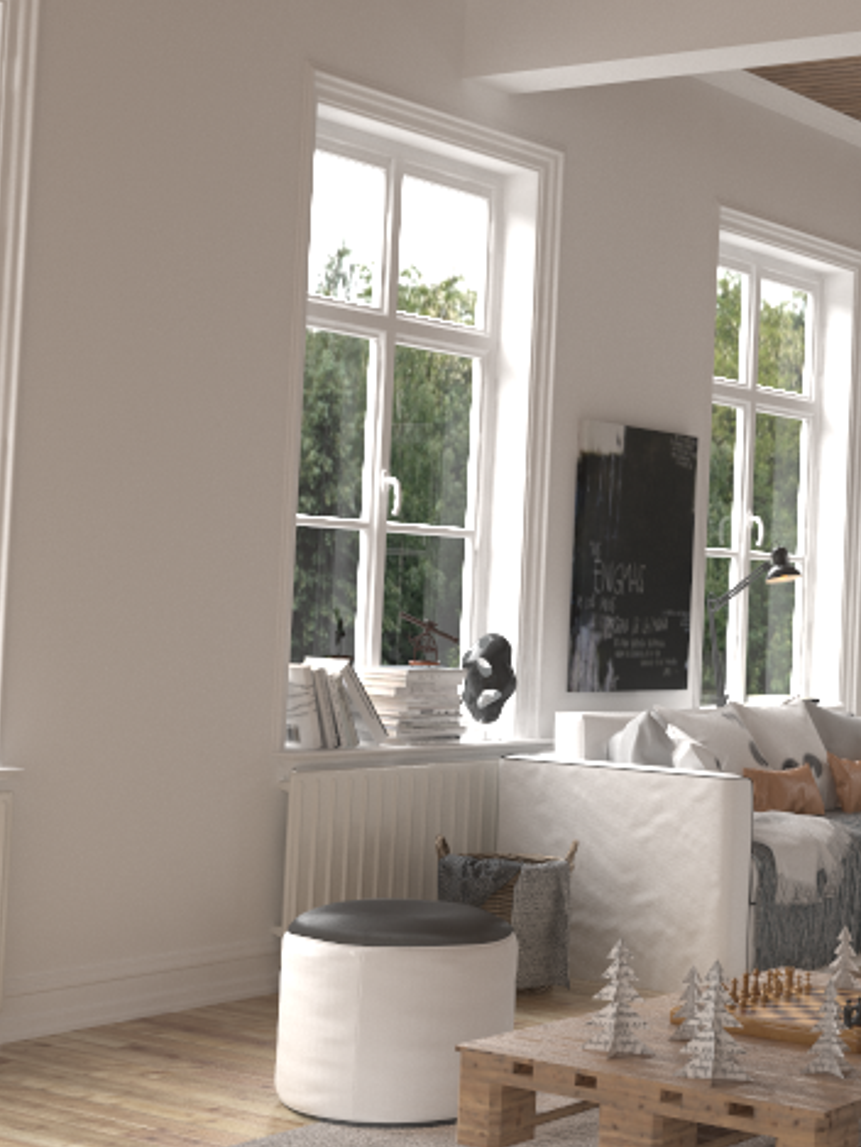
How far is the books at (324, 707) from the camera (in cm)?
622.1
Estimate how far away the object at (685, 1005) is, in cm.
413.9
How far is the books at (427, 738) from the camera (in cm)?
661.3
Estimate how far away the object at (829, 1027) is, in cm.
390.1
